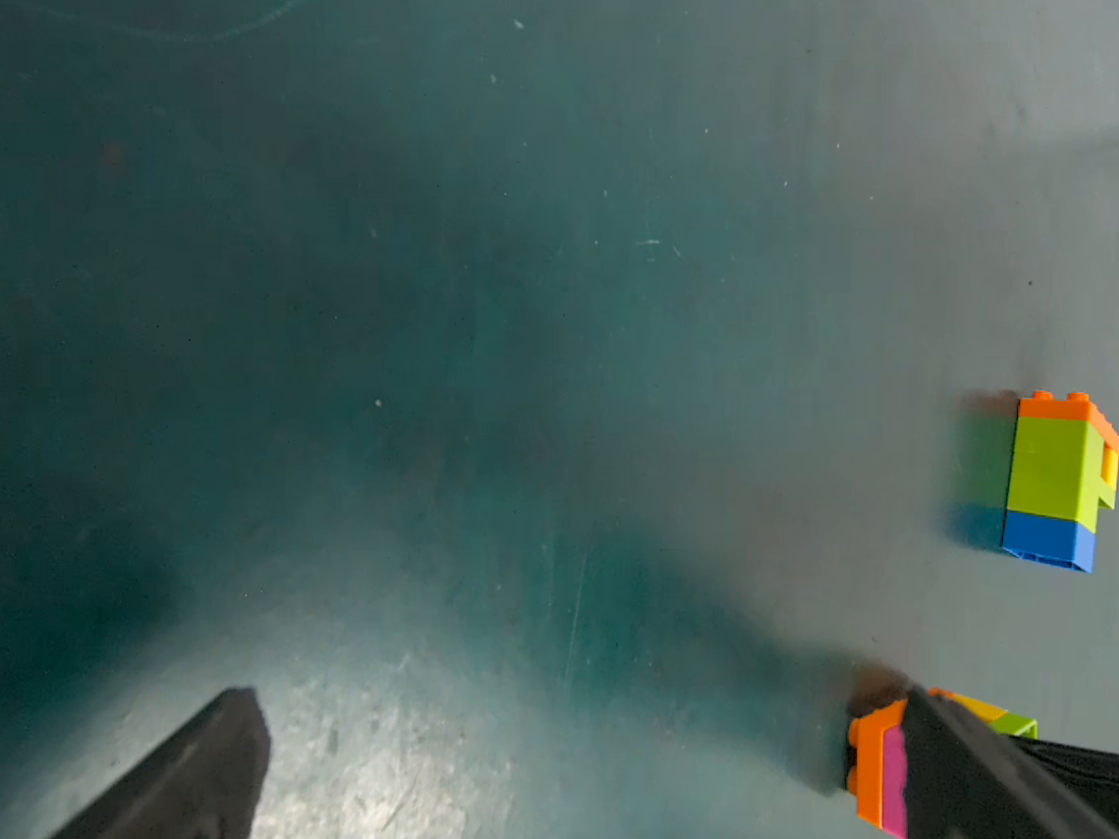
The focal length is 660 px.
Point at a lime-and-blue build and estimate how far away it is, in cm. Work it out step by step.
Position in the image: (1067, 446)
Endpoints: (1052, 565), (1074, 393)
Apparent size = √((1074 - 1052)² + (565 - 393)²) = 173 px
Physical size ≈ 8.0 cm
Distance from the camera = focal length × physical size / apparent size = 660 × 8.0 / 173 = 30.5 cm
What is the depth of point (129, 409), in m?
0.102
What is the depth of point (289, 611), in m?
0.117
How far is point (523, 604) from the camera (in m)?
0.149
